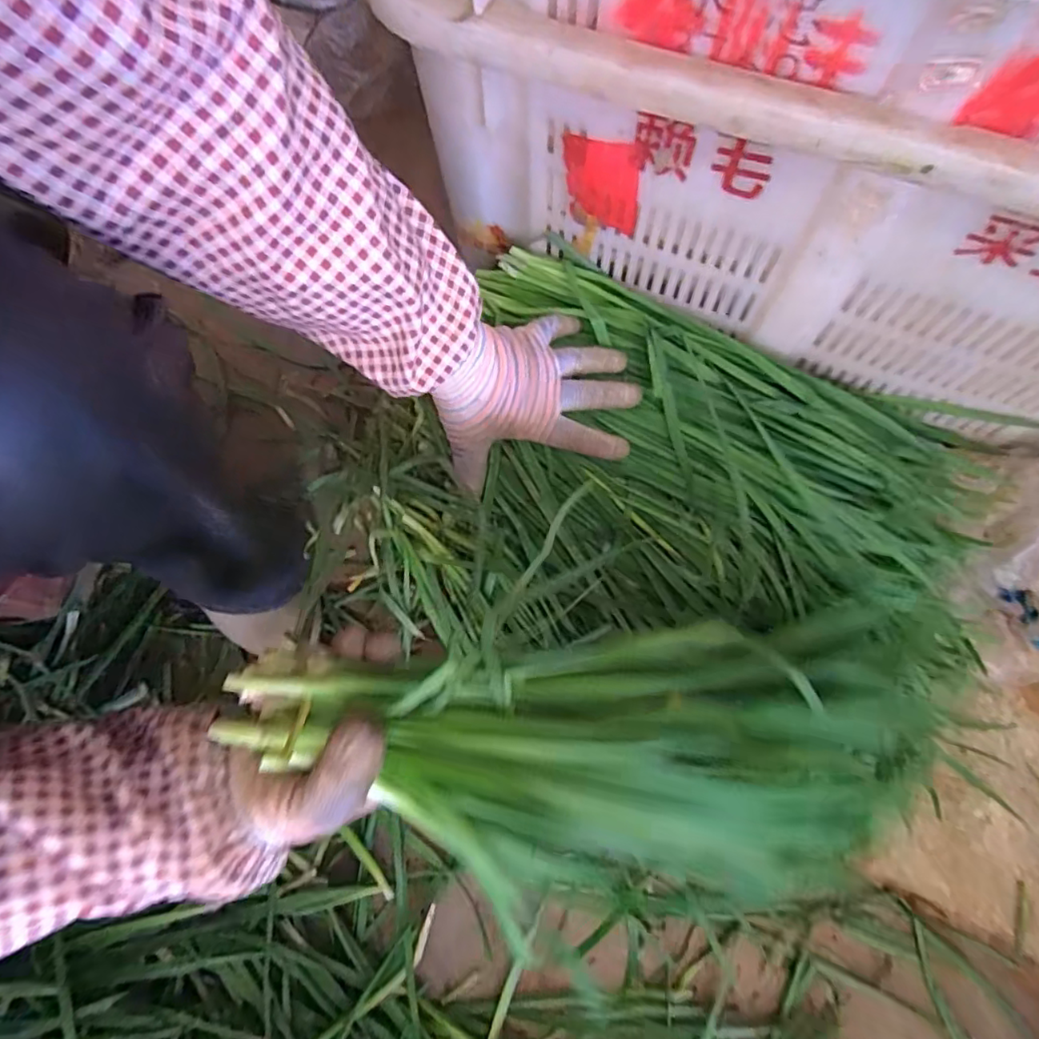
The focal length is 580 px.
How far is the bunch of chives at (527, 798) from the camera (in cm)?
30.4
